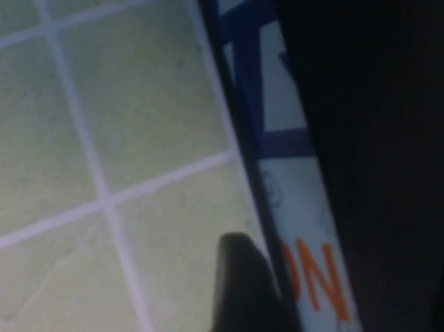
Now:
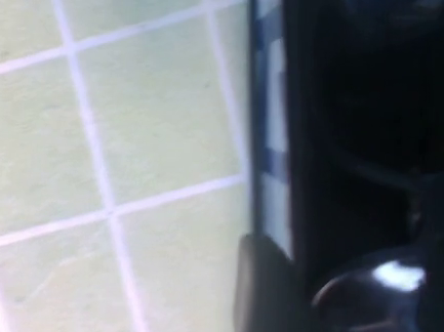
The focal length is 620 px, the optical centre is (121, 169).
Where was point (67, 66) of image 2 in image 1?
[47, 47]
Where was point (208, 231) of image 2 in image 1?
[206, 212]
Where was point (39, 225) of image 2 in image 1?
[27, 227]
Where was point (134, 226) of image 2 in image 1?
[132, 216]
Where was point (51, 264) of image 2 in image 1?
[44, 270]
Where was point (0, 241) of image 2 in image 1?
out of view
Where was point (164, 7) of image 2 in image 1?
out of view
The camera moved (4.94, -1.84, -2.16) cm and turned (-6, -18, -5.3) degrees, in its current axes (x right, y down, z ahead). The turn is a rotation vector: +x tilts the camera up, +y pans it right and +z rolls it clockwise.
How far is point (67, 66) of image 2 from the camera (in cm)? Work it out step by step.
Same point in image 1: (47, 47)
Lens distortion: small
Without the rotation = (47, 47) rotated by (6, 18, 5.3) degrees = (260, -22)
Disparity in x = 260 - 67 = 193 px
Pixels from centre = 260 - 121 = 139 px
Depth = (focal length × move right - pixels from centre × move ahead) / disparity = (620 × 4.94 - 139 × (-2.16)) / 193 = (3062.8 - (-300.24)) / 193 = 3363.04 / 193 = 17.4 cm
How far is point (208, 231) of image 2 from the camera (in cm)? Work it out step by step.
Same point in image 1: (206, 212)
Lens distortion: small
Without the rotation = (206, 212) rotated by (6, 18, 5.3) degrees = (418, 166)
Disparity in x = 418 - 208 = 210 px
Pixels from centre = 418 - 121 = 297 px
Depth = (focal length × move right - pixels from centre × move ahead) / disparity = (620 × 4.94 - 297 × (-2.16)) / 210 = (3062.8 - (-641.52)) / 210 = 3704.32 / 210 = 17.6 cm
